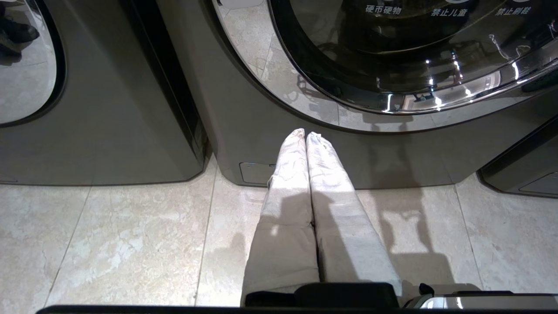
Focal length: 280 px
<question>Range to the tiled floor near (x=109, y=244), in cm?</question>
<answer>approx. 72 cm</answer>
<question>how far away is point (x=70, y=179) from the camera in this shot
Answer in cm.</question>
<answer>approx. 73 cm</answer>
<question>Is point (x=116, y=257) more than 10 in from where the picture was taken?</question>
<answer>yes</answer>
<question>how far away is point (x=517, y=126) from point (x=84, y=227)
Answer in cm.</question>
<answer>approx. 101 cm</answer>
